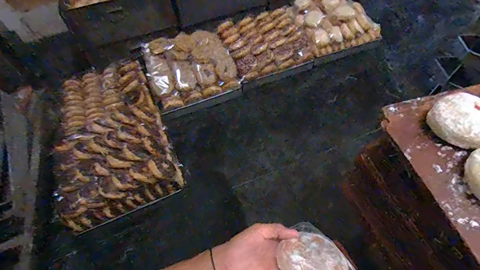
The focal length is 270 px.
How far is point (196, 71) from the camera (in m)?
1.244
